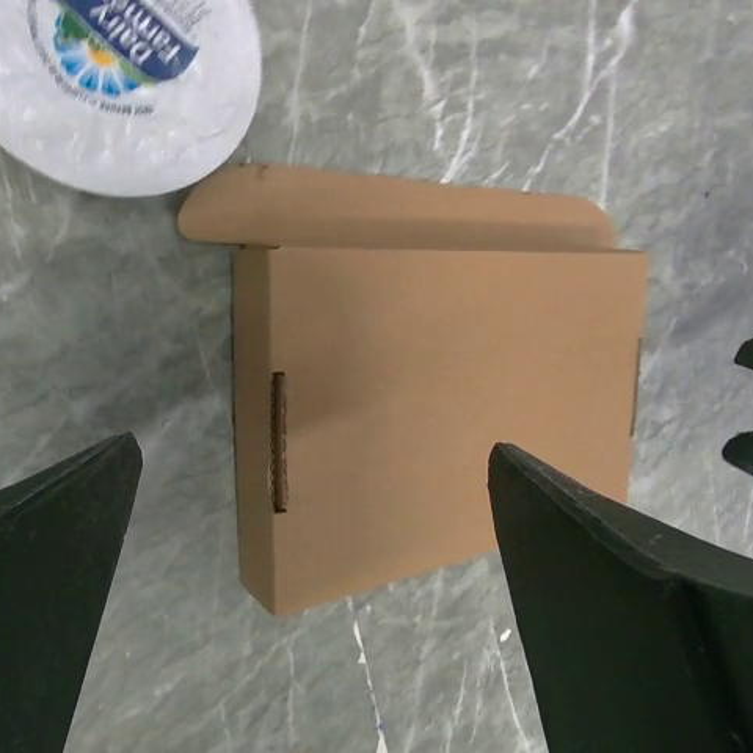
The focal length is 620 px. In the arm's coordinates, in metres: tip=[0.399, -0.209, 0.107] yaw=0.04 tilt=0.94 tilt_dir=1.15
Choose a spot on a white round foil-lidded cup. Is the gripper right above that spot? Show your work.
White round foil-lidded cup: pixel (96, 77)
Where the gripper would land: (193, 412)
Offset right in the image ≈ -0.044 m
Offset up in the image ≈ 0.088 m
Image right, in the arm's axes = (cos(yaw), sin(yaw)) = (cos(0.04), sin(0.04)) = (0.999, 0.040)
Image up, in the arm's axes = (-sin(yaw), cos(yaw)) = (-0.040, 0.999)
Move = offset right × image right + offset up × image up = -0.044 × (0.999, 0.040) + 0.088 × (-0.040, 0.999) = (-0.047, 0.086) m
New position = tip + move = (0.399, -0.209) + (-0.047, 0.086) = (0.352, -0.123) m
Length of the move = √((-0.047)² + 0.086²) = 0.098 m
Lined up (within 0.02 m)? 0.098 ≥ 0.02, so no
